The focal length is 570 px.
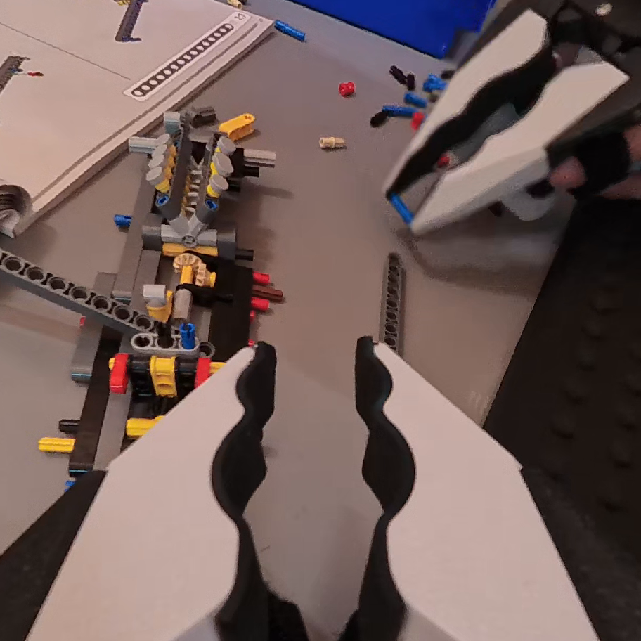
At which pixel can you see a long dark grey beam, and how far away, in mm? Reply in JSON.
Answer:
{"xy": [20, 268], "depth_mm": 213}

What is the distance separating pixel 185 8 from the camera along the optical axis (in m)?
0.432

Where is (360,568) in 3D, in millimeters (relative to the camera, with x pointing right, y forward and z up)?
(14, 184, -87)

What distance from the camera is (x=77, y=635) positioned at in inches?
2.48

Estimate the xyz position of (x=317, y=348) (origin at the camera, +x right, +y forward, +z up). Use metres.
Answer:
(-0.001, 0.249, -0.015)

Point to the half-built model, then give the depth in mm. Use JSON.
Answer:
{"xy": [169, 296], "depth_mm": 237}

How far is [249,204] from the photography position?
1.008 ft

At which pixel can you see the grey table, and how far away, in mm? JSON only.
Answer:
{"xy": [326, 209], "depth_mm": 318}

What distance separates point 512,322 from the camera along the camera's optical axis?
28.8 cm

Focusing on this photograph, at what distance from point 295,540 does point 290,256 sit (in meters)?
0.146

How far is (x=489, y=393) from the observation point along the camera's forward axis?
0.252m

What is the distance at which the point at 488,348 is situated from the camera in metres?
0.272

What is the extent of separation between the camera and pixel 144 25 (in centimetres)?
40.4

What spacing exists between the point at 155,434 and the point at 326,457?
0.118 meters

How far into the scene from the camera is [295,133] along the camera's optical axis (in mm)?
363
